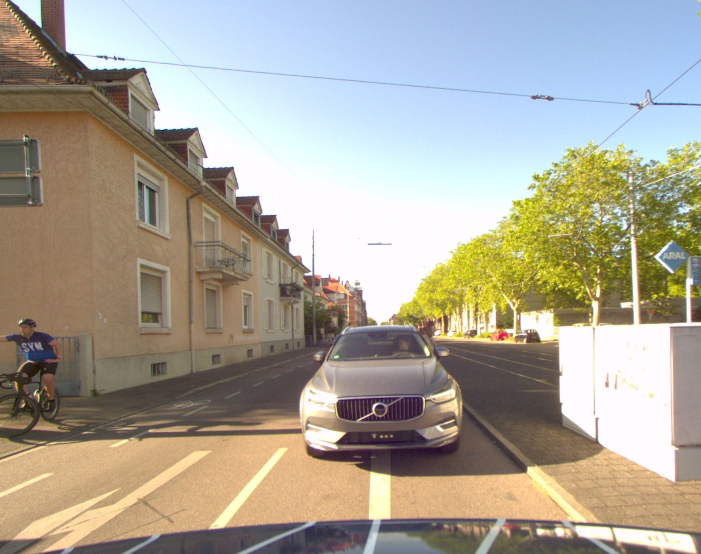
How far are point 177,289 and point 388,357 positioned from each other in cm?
973

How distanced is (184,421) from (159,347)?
576 centimetres

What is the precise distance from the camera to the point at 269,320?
25.0 metres

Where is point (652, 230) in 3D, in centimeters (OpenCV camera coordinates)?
(2157, -327, 2552)

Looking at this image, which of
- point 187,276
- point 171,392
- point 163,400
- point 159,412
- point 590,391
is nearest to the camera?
point 590,391

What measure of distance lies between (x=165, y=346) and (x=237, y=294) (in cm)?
675

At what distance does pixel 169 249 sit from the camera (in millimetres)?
13539

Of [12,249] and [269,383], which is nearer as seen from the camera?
[12,249]

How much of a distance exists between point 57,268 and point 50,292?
25.0 inches

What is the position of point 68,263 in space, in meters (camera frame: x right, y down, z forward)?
(-7.00, -0.26, 9.92)

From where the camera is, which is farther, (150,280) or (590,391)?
(150,280)

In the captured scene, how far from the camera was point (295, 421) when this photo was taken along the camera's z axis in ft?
12.9

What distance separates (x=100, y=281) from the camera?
1020 cm

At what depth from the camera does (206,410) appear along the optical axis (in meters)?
8.33

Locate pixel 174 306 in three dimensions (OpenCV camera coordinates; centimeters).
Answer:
(-618, 114, 1353)

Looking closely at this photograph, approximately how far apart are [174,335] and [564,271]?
32442 mm

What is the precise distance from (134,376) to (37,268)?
354cm

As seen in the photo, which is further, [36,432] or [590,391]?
[36,432]

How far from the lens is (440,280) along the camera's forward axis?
76.7 metres

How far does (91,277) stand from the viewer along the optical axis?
997cm

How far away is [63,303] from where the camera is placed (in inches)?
386

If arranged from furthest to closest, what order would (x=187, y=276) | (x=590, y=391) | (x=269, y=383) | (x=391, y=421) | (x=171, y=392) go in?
1. (x=187, y=276)
2. (x=269, y=383)
3. (x=171, y=392)
4. (x=590, y=391)
5. (x=391, y=421)

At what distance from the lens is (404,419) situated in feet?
12.1
